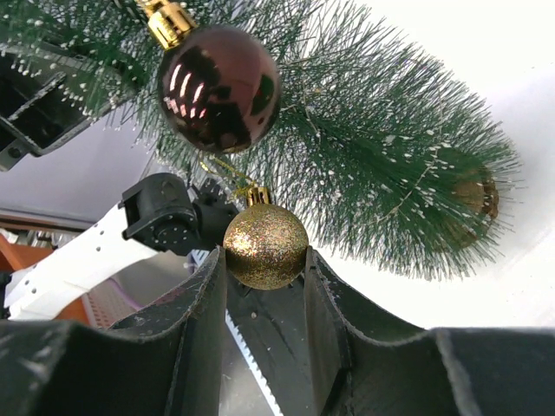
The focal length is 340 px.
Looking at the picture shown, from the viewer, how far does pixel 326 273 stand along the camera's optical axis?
113 millimetres

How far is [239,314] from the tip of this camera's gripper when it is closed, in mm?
323

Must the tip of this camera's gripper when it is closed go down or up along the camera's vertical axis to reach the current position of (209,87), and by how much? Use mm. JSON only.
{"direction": "up", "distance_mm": 56}

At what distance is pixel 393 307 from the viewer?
32.0cm

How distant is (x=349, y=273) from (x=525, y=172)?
0.180 meters

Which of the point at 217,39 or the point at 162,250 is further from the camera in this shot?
the point at 162,250

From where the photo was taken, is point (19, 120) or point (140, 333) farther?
point (19, 120)

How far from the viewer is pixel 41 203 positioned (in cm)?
65.6

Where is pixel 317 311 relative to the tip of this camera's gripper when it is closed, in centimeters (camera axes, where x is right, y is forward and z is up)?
(1.6, -4.6, -1.0)

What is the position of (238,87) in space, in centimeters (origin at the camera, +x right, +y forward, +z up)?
(-1.1, 9.9, 3.6)

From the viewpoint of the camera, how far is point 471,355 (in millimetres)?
33

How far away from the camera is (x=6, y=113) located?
0.570 ft

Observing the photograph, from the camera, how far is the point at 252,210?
0.478 ft

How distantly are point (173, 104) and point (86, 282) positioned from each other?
393 millimetres

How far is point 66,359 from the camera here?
0.034 metres

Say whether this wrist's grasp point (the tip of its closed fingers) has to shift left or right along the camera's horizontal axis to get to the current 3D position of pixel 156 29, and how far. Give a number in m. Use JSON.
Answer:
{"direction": "left", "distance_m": 0.033}

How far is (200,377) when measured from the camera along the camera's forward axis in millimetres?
82

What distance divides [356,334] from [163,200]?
354mm

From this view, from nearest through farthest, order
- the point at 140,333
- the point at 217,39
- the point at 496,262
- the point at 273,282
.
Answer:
the point at 140,333 → the point at 217,39 → the point at 273,282 → the point at 496,262

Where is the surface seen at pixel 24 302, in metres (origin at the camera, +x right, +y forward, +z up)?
(-0.302, 0.401, -0.109)

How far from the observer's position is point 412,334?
0.210ft

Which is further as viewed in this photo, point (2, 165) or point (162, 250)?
point (162, 250)

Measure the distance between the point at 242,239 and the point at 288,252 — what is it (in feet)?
0.064

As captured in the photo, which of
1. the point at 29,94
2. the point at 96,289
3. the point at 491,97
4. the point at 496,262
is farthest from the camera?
the point at 96,289

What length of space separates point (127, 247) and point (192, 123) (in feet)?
1.089

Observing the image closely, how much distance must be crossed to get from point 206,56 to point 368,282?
29.4cm

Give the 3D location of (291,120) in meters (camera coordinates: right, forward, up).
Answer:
(0.007, 0.166, 0.045)
